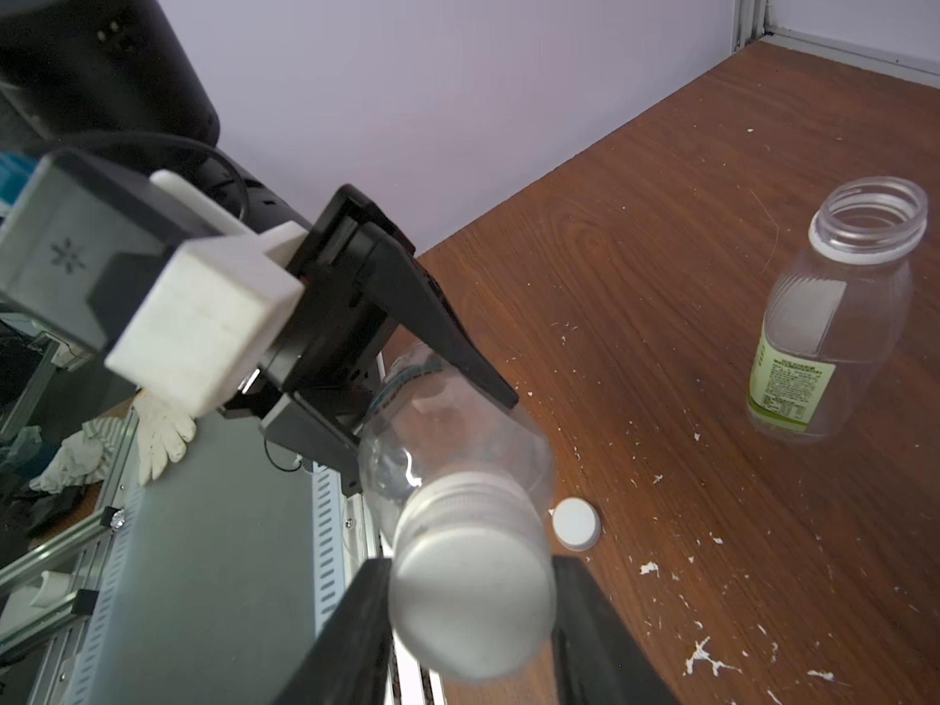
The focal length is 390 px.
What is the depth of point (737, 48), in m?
0.625
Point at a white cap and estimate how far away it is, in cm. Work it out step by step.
Location: (472, 588)
Edges: (392, 573), (553, 573)
Size in pixels = 553 - 392 = 161 px
Actual size ≈ 3.5 cm
Depth = focal length · actual size / size in pixels = 390 · 3.5 / 161 = 8.5 cm
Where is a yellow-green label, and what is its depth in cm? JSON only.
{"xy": [789, 380], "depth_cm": 26.1}
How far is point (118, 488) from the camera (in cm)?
68.3
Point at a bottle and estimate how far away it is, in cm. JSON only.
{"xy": [836, 312], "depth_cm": 21.5}
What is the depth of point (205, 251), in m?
0.075
